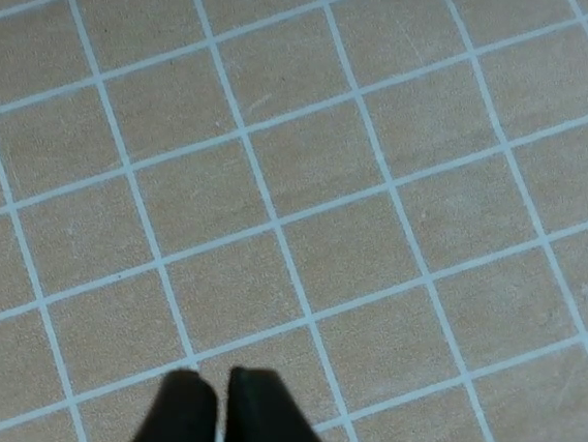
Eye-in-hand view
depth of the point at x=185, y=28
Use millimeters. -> 370 millimeters
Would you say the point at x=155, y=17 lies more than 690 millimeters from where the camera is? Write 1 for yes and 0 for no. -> 0
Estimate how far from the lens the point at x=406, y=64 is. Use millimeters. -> 378 millimeters
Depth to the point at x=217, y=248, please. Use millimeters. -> 357 millimeters
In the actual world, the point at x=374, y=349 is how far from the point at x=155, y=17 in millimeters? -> 156 millimeters
